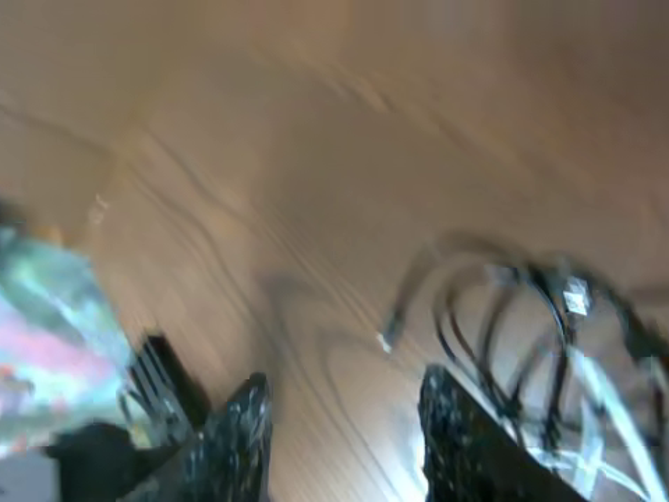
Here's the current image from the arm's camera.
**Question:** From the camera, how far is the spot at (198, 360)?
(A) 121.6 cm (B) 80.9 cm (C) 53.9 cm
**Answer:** C

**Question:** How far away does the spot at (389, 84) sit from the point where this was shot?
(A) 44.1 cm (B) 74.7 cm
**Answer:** A

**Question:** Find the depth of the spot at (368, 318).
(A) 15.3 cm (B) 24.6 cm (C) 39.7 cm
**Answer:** C

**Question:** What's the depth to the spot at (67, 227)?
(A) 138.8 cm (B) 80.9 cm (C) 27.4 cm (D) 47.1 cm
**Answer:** B

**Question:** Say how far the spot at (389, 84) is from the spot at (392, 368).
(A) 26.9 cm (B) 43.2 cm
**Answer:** A

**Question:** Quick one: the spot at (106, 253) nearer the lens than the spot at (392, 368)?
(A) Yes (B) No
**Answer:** B

